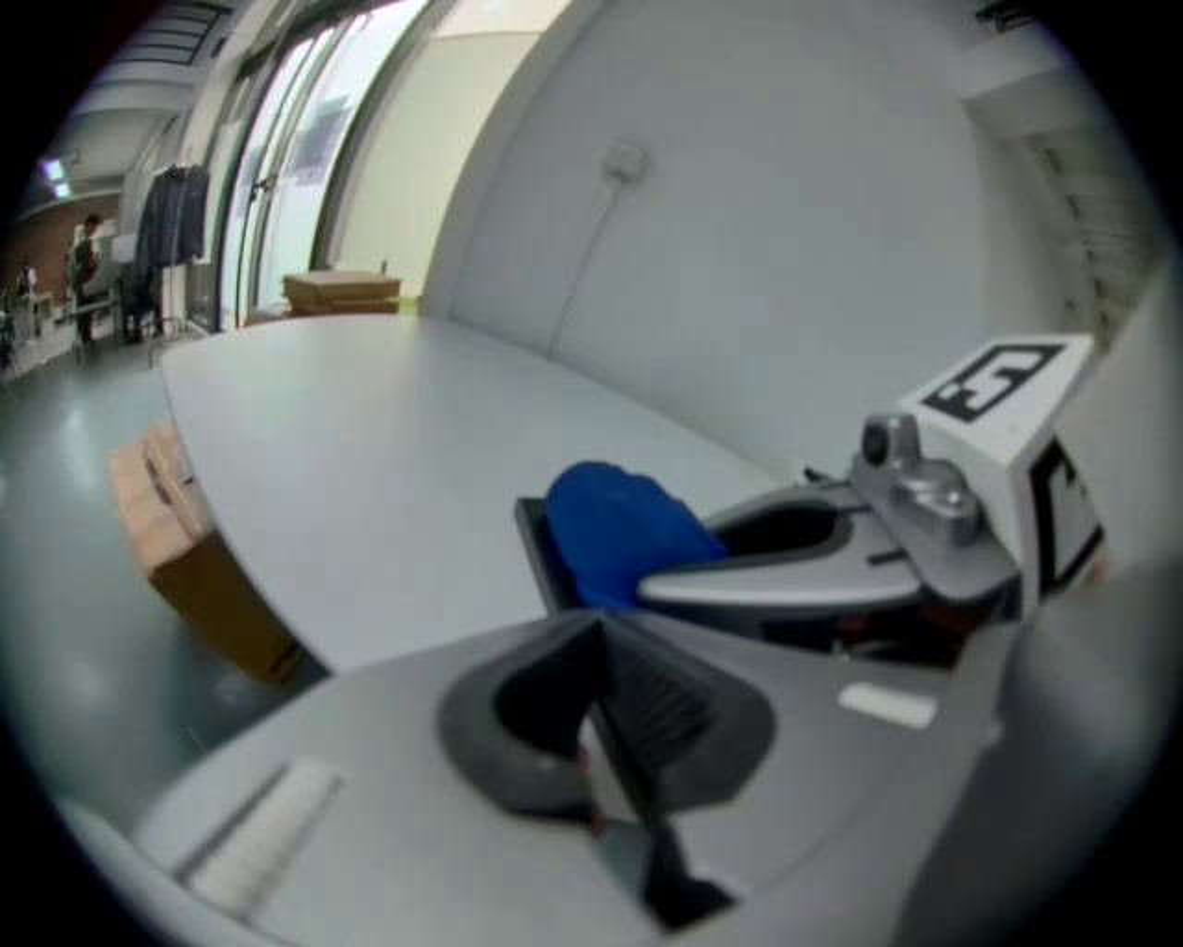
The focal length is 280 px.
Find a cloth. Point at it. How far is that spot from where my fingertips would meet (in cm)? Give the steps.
Where the fingertips would meet: at (613, 601), depth ≈ 11.0 cm
Cloth: at (620, 529), depth ≈ 11.1 cm
Forward = object depth − fingertip depth = 11.1 − 11.0 = 0.1 cm
Right of the fingertips ≈ 0.2 cm
Down from the fingertips ≈ -3.1 cm
Total distance = √(forward² + right² + down²) = √(0.1² + 0.2² + (-3.1)²) = 3.1 cm
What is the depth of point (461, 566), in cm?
12.3
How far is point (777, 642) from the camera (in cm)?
7.3
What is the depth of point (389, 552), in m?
0.111
